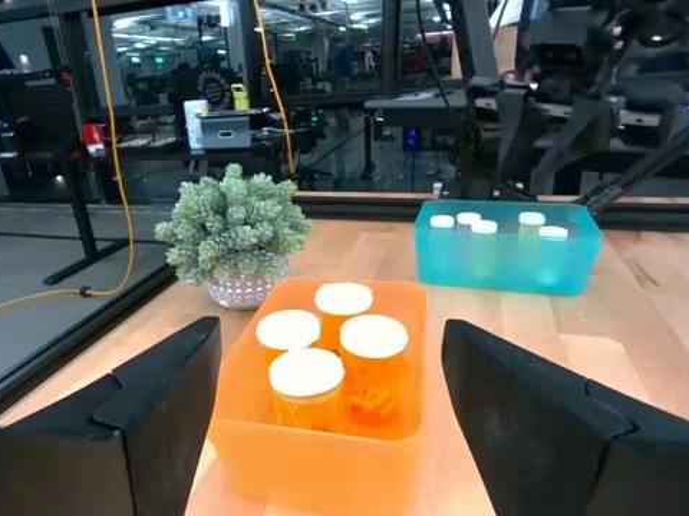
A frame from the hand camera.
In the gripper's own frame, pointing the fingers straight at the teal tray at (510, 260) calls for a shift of 215mm to the right and 106mm down.
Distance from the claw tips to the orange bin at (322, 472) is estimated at 171mm.
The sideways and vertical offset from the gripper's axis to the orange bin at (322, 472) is 6mm to the right and 138mm down.
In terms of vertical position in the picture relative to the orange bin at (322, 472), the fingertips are further up.
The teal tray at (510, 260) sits 431mm from the gripper's fingertips.
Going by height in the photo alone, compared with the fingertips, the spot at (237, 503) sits lower.
